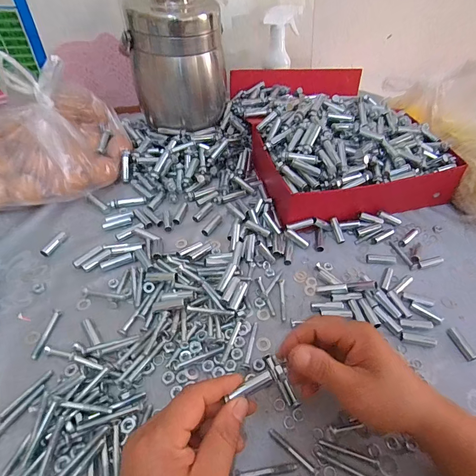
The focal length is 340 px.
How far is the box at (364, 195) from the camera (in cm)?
61.2
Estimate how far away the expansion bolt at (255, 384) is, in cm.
28.3
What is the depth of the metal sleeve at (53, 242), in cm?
45.5
